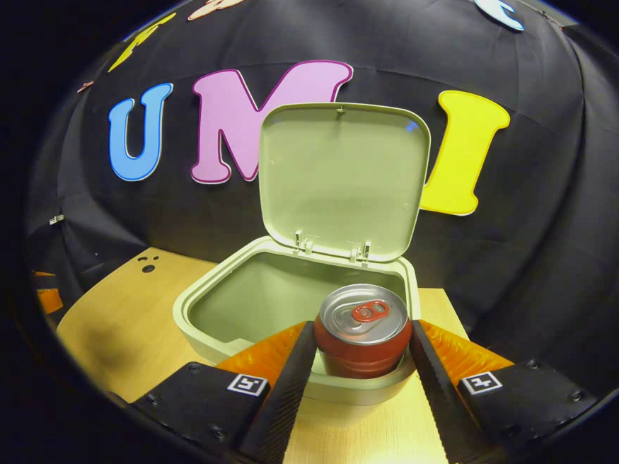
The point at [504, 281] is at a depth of 19in.
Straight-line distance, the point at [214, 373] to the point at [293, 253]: 9in.
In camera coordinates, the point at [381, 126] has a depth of 8in.
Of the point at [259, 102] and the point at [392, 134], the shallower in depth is the point at [392, 134].
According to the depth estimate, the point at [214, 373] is 3in from the camera.
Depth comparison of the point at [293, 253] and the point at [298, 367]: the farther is the point at [293, 253].
